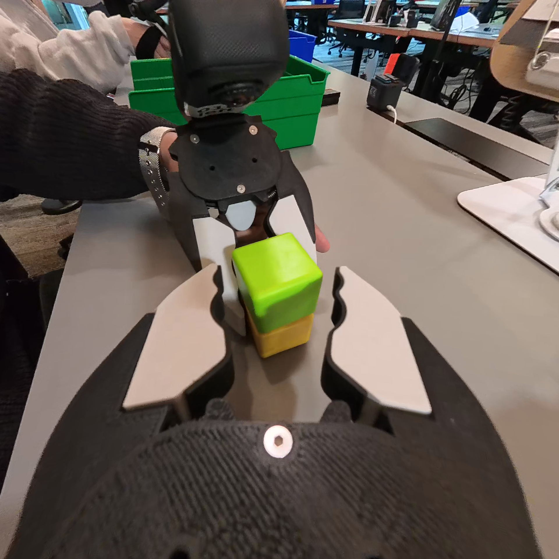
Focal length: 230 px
Depth-wise, of the spot at pixel (425, 60) and the dark-sleeved forearm located at (69, 136), the nearer is the dark-sleeved forearm located at (69, 136).
Going straight from the dark-sleeved forearm located at (69, 136) to the spot at pixel (123, 52) covers 24.0 in.
The range from the camera to the spot at pixel (259, 112) is 14.2 in.
The distance between the lens and the spot at pixel (423, 298) is 8.6 in.
The spot at pixel (535, 176) is at a depth of 14.1 in.
The spot at pixel (123, 52) and the spot at pixel (57, 417) differ in depth, and the closer of them is the spot at pixel (57, 417).
